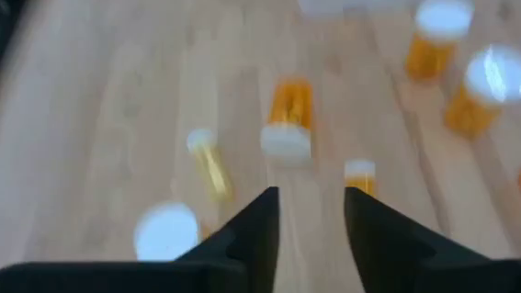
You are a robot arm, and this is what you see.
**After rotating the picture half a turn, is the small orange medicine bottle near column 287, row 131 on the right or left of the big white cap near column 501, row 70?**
right

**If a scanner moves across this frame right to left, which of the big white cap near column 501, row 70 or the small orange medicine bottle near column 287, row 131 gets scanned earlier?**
the big white cap

